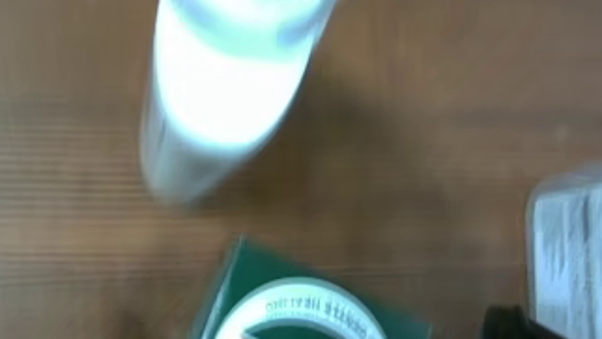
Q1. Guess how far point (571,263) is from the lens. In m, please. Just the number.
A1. 0.212

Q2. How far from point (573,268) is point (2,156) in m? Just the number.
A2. 0.186

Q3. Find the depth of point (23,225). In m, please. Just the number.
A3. 0.186

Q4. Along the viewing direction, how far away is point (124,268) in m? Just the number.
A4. 0.194

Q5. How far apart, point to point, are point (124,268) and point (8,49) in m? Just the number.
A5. 0.085

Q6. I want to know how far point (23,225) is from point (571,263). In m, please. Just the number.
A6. 0.175

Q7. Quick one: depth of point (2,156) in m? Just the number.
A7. 0.188

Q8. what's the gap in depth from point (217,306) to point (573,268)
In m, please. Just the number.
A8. 0.035

